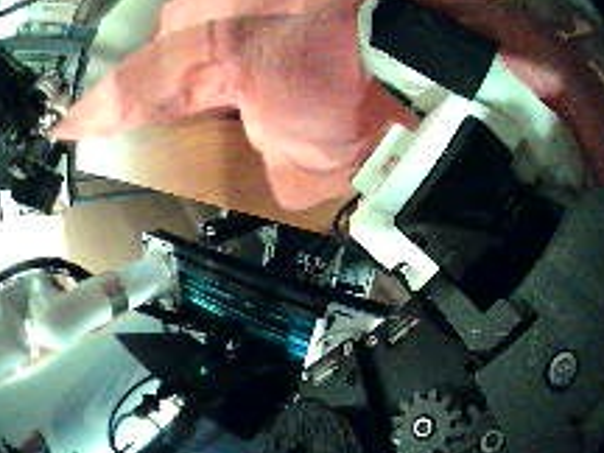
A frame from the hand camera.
Estimate the true distance between pixel x=272, y=322 and pixel x=345, y=295.
A) 5 inches B) 2 inches
Answer: A
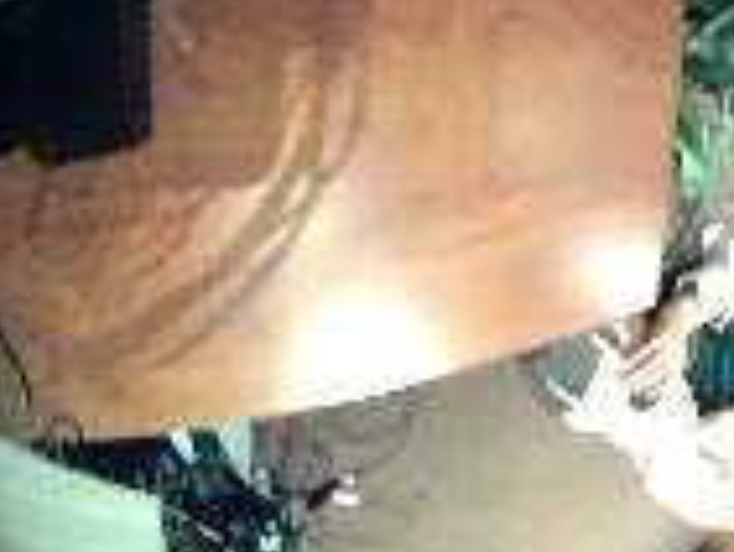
Estimate the true distance between pixel x=590, y=117 and pixel x=611, y=325.
A) 7 inches B) 29 inches C) 14 inches
Answer: C
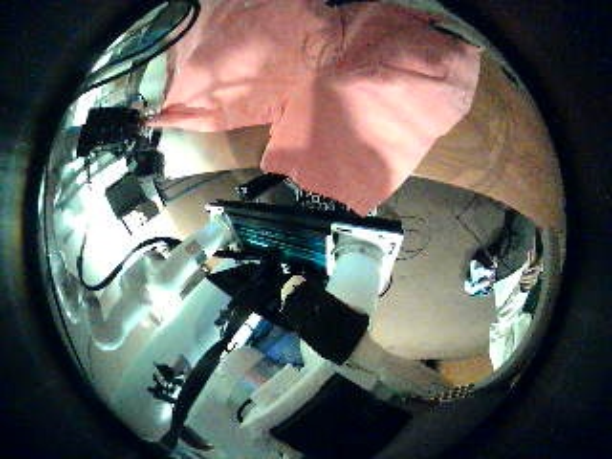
Estimate the true distance between pixel x=383, y=249 and pixel x=398, y=303.
A) 109 inches B) 64 inches
Answer: B
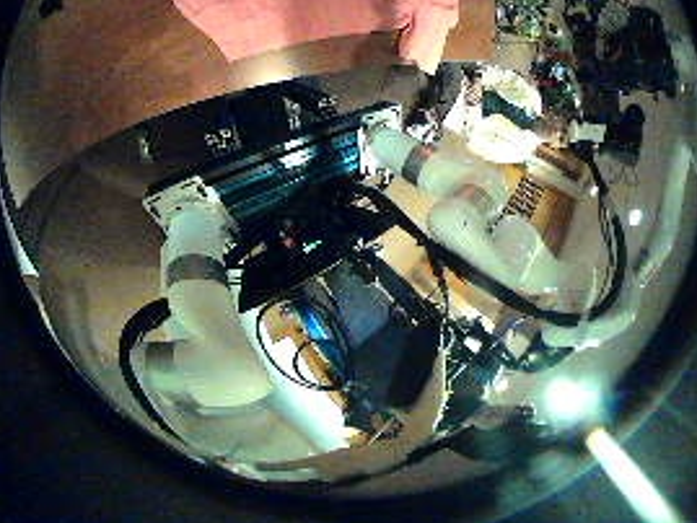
Estimate the true distance between pixel x=379, y=29 and pixel x=493, y=265.
A) 3 inches B) 16 inches C) 6 inches D) 10 inches
Answer: B
